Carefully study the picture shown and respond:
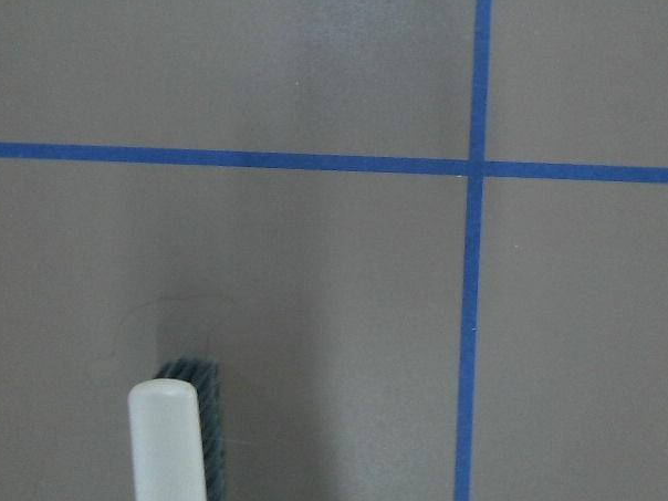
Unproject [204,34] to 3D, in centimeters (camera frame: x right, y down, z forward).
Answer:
(-8.3, -13.7, 32.6)

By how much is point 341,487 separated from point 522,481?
11.7 cm

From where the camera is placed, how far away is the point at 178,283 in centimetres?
33.2

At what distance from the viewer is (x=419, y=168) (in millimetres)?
323

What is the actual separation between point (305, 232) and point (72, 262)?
0.153 metres

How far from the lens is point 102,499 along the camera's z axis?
1.105ft

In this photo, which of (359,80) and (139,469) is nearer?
(139,469)

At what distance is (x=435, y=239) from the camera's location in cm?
32.5

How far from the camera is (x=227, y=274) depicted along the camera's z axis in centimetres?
33.1

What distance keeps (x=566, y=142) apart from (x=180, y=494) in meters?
0.309

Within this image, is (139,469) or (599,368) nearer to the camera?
(139,469)

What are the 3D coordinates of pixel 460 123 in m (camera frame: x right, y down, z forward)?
(0.080, -0.080, 0.322)

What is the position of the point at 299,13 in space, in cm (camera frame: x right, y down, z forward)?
(-2.2, -15.0, 32.4)

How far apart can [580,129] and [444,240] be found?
109 mm

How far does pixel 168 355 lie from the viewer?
0.334m

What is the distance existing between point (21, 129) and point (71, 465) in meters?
0.221

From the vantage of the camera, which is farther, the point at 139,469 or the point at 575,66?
the point at 575,66

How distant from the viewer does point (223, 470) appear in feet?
1.086

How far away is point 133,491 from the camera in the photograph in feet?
1.103

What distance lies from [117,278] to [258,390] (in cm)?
11.7

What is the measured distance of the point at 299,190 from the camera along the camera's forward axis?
0.327m
